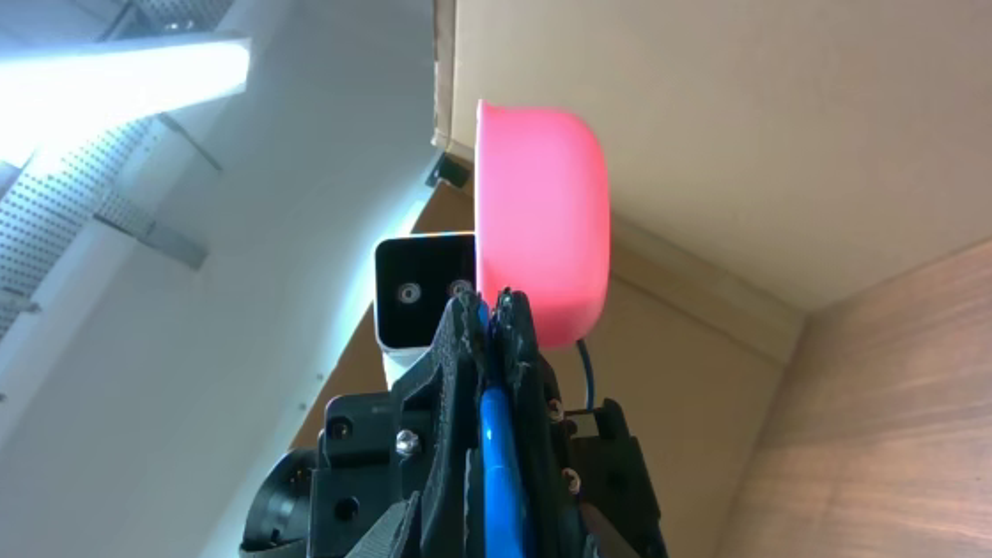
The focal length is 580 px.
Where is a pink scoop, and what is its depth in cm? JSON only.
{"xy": [542, 213], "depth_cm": 14.1}
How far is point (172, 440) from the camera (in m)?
2.354
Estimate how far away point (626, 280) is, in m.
1.089
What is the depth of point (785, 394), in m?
1.008
